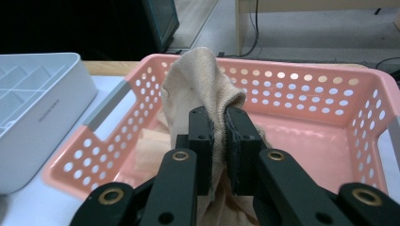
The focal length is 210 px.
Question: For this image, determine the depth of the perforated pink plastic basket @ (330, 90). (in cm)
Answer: 23.8

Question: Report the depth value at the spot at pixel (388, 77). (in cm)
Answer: 20.2

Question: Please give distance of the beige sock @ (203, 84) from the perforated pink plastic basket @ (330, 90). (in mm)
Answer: 196

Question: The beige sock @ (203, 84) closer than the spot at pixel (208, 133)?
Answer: No.

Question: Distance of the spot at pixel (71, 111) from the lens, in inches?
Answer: 13.4

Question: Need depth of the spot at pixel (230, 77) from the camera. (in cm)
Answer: 27.8

